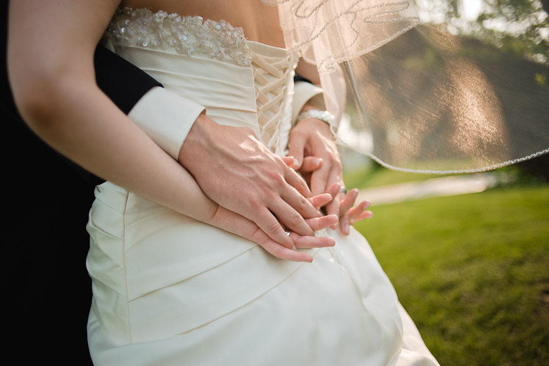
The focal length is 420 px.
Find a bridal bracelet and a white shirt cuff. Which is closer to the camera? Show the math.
Bridal bracelet: at (316, 115), depth ≈ 74.8 cm
White shirt cuff: at (165, 118), depth ≈ 46.2 cm
Comparison: 46.2 < 74.8
Closer to the camera: white shirt cuff
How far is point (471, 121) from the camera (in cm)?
62.9
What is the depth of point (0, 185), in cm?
60.6
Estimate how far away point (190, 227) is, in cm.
49.6
